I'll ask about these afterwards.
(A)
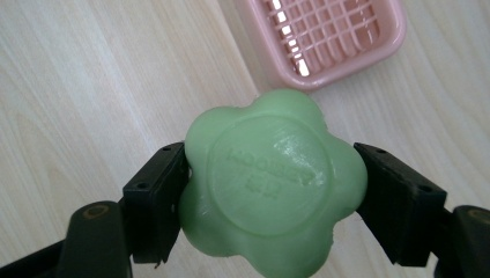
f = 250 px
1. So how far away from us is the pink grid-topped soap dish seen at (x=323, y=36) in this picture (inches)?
6.5in
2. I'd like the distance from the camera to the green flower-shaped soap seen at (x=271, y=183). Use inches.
2.5in
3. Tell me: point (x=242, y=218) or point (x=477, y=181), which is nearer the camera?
Point (x=242, y=218)
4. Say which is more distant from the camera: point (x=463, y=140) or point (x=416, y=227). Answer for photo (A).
Point (x=463, y=140)
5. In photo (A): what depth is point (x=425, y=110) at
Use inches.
7.3in
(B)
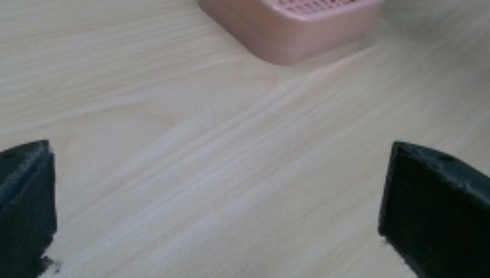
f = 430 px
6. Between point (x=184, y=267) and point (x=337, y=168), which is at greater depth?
Point (x=337, y=168)
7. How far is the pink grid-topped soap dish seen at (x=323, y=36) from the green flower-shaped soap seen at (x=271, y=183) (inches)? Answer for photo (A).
5.4in
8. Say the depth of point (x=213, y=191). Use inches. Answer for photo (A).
2.6in
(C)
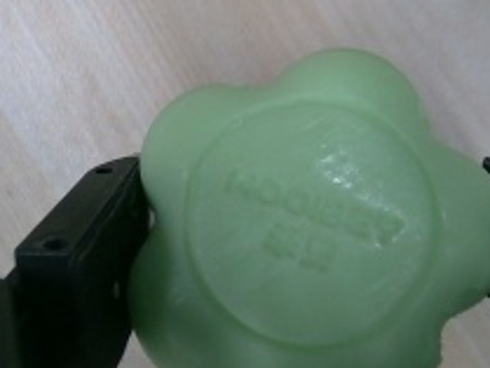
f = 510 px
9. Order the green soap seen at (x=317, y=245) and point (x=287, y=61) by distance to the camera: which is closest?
The green soap seen at (x=317, y=245)
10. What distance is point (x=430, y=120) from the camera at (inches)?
5.7in
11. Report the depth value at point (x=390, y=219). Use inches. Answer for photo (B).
4.2in
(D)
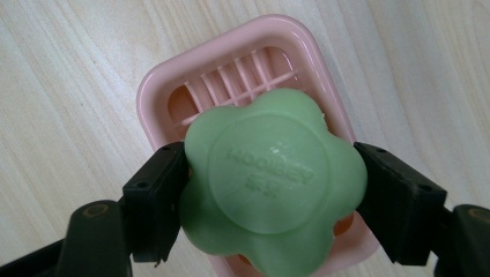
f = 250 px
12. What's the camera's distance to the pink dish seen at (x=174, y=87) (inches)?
4.5in
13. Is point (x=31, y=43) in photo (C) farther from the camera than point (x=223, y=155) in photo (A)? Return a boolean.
True
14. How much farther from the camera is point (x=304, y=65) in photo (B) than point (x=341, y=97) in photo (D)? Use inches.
5.9in
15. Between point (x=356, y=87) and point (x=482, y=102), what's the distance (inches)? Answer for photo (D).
2.7in
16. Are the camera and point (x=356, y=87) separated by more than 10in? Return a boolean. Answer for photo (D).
False
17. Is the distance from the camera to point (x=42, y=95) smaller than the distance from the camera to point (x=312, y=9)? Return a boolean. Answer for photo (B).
True
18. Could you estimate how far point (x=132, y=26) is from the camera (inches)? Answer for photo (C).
5.7in
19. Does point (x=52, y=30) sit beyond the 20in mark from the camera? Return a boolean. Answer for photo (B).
False
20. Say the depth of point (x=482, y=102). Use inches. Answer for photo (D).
5.4in
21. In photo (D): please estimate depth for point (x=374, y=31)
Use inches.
5.3in
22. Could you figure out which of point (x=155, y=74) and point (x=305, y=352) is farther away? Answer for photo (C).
Point (x=155, y=74)
